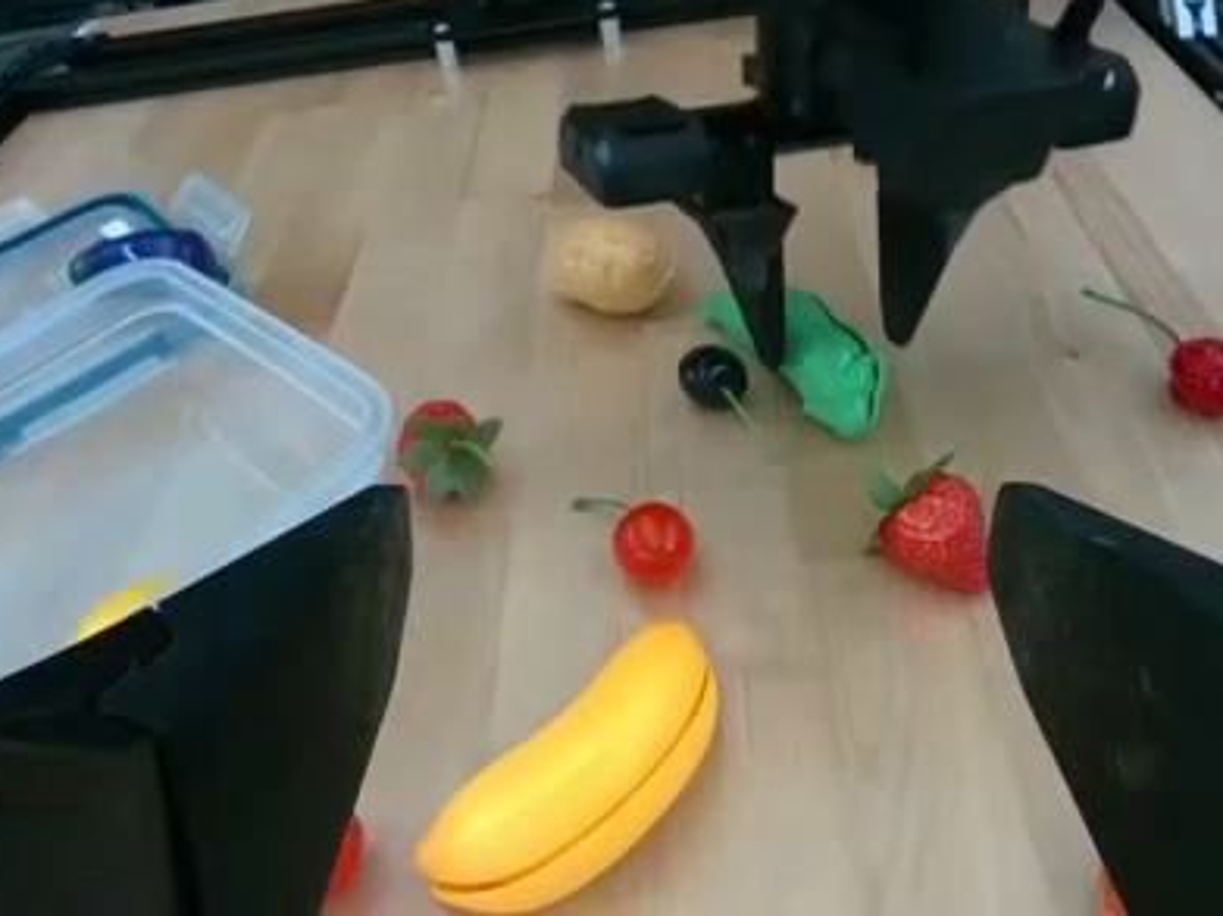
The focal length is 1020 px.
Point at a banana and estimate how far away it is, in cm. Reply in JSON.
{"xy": [561, 805], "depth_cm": 24.0}
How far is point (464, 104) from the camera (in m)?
0.606
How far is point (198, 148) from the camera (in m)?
0.614
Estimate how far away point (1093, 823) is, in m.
0.084
